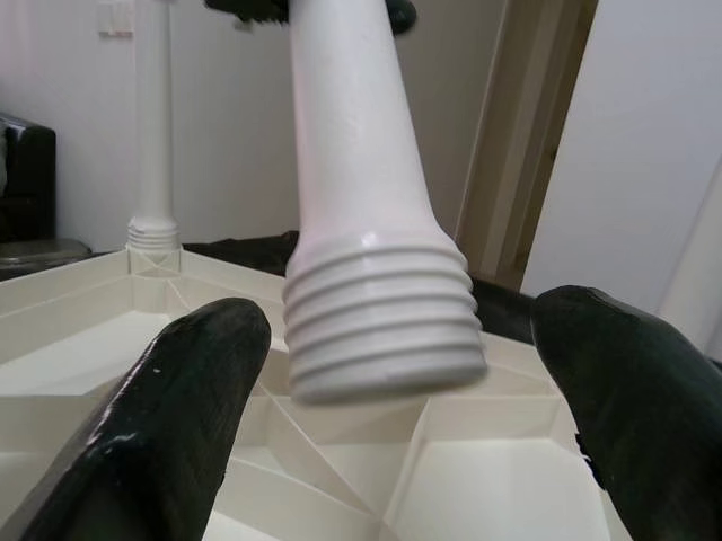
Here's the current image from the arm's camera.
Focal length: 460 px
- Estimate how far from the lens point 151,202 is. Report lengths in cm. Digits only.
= 43.6
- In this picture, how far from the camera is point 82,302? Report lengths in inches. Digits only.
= 15.3
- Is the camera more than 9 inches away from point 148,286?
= Yes.
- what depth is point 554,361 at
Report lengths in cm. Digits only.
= 9.2
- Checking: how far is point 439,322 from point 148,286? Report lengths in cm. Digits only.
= 41.1
